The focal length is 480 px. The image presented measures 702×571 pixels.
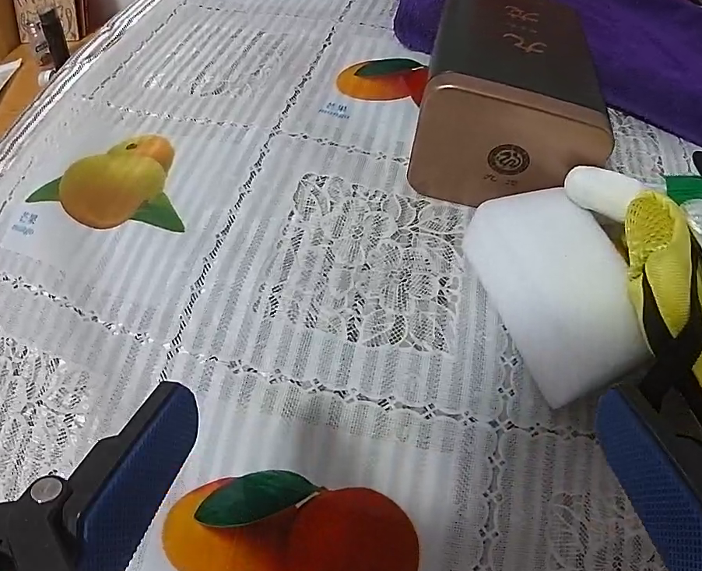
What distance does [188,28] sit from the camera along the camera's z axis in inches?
11.35

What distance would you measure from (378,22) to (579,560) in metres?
0.331

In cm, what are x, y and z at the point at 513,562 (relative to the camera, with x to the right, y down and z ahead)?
(5.3, 9.7, 13.8)

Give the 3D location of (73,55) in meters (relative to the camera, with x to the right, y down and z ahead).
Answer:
(-0.207, -0.160, 0.276)

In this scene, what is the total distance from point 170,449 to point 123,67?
0.265 metres

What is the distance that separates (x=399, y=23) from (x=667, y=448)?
0.914 ft

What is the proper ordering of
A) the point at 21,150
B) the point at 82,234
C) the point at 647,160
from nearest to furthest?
the point at 82,234
the point at 21,150
the point at 647,160

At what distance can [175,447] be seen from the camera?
0.100 meters

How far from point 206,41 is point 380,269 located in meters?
0.206

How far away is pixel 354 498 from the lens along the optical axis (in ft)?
0.490

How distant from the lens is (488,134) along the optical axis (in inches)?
7.07

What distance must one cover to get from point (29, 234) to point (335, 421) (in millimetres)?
169

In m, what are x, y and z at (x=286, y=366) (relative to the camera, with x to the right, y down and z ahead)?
(-0.024, 0.030, 0.172)

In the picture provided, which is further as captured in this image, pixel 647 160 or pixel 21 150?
pixel 647 160

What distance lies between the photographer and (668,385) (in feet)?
0.415

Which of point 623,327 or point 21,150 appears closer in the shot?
point 623,327

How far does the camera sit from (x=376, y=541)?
5.59 inches

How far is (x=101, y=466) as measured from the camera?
0.077 metres

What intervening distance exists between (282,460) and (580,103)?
0.579ft

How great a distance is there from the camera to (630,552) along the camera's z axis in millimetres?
137

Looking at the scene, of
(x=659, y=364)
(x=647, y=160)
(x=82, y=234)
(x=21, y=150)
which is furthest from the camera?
(x=647, y=160)

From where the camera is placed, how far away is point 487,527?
0.475 ft

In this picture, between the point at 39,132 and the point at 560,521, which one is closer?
the point at 560,521
